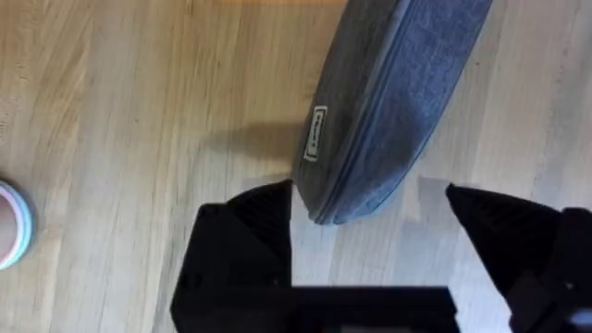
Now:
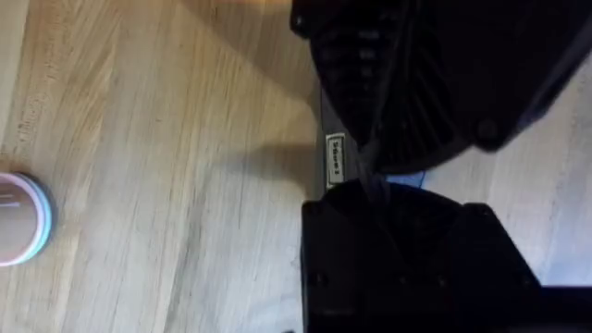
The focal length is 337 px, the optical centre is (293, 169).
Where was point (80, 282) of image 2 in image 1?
[65, 286]
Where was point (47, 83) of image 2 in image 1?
[19, 84]
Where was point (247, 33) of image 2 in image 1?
[225, 28]
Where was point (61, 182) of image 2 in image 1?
[40, 186]
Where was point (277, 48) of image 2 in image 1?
[257, 43]
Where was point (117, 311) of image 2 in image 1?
[104, 313]
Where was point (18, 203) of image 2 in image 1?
out of view
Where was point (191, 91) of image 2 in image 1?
[169, 89]
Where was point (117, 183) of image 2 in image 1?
[97, 185]
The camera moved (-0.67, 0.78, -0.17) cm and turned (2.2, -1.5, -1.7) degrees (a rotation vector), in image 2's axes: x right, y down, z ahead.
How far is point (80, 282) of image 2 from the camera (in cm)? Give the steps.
Same point in image 1: (65, 286)
Lens distortion: small
Without the rotation = (65, 286) rotated by (-2.2, 1.5, 1.7) degrees = (71, 292)
Parallax in y = 292 - 282 = 10 px
Pixels from centre = 292 - 169 = 123 px
Depth = (focal length · move down - pixels from centre · move ahead) / parallax = (337 · 0.78 - 123 · (-0.17)) / 10 = (262.86 - (-20.91)) / 10 = 283.77 / 10 = 28.4 cm
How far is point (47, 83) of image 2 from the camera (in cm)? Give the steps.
Same point in image 1: (19, 84)
Lens distortion: small
Without the rotation = (19, 84) rotated by (-2.2, 1.5, 1.7) degrees = (38, 92)
Parallax in x = 38 - 47 = -9 px, too small to triangulate
Estimated depth ≈ 29.9 cm
